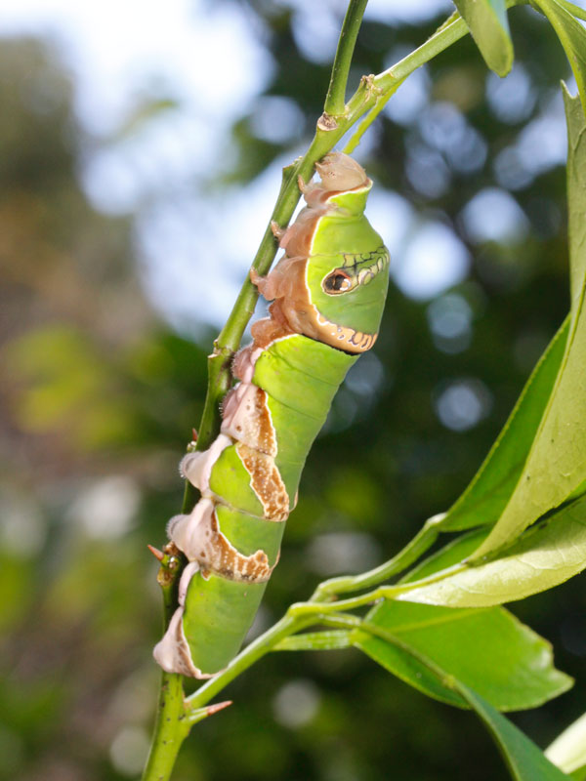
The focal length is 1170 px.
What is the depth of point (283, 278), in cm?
11.4
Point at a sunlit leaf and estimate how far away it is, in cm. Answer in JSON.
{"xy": [466, 654], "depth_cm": 11.1}
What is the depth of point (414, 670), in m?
0.104
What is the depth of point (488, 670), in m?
0.112
